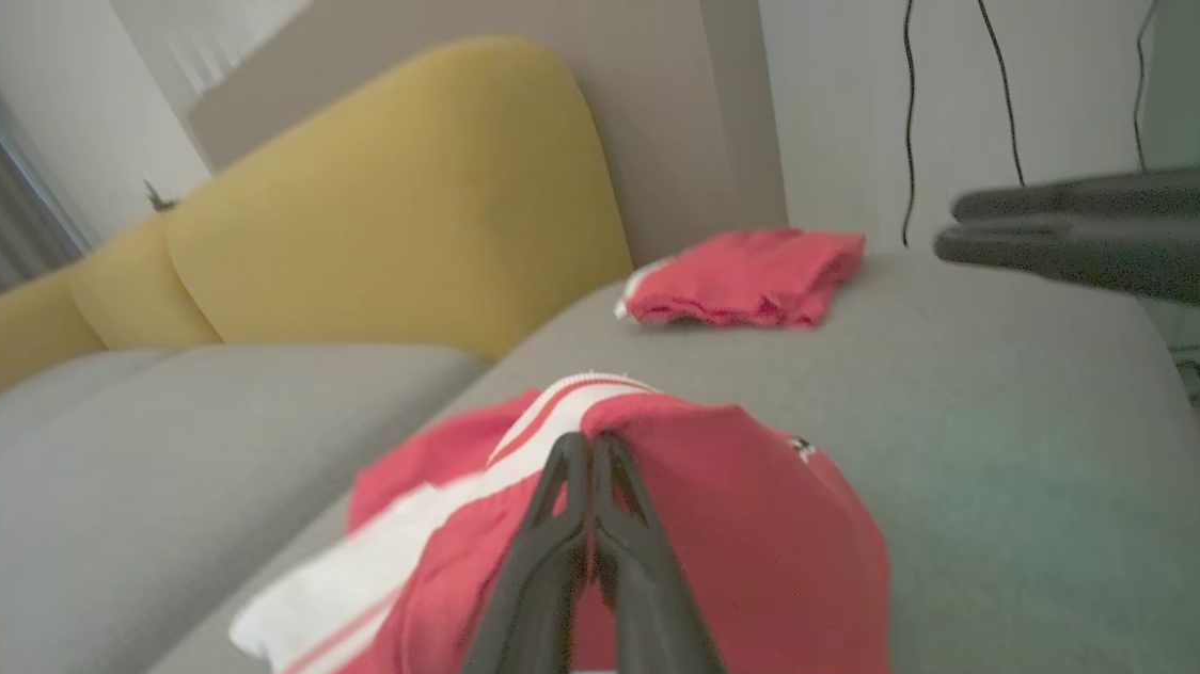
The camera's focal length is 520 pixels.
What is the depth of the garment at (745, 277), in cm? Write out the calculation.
Actual size ~ 17.9 cm
Opposite edges: (633, 274), (846, 280)
Size in pixels = sqrt((846 - 633)**2 + (280 - 274)**2) = 213 px
Depth = focal length * actual size / size in pixels = 520 * 17.9 / 213 = 43.7 cm
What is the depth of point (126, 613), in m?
0.417
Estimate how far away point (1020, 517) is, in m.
0.217
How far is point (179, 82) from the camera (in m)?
1.413
